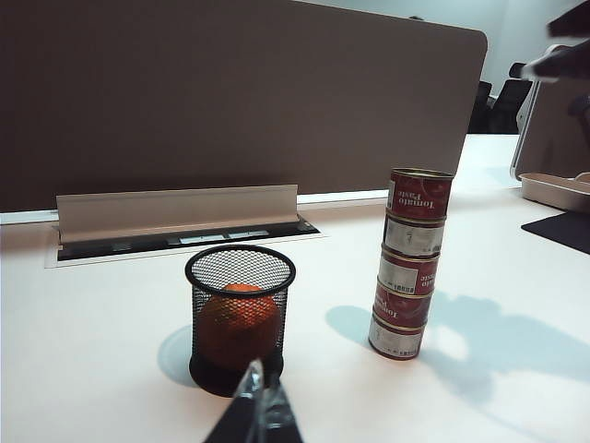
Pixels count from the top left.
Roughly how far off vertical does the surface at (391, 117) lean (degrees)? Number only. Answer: 3
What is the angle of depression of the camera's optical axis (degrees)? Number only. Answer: 21
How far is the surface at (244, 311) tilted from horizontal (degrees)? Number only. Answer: 84
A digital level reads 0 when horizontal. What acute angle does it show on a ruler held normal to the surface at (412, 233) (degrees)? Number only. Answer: 1
